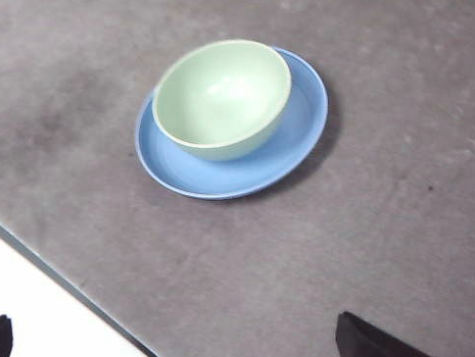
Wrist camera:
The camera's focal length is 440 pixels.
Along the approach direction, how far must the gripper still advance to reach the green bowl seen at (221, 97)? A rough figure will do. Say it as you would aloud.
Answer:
thirty-nine centimetres
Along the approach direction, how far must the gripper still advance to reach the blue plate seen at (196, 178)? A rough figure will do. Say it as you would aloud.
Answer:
thirty-four centimetres
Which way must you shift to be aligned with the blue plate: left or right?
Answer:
right
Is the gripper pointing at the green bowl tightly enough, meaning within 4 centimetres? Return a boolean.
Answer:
false
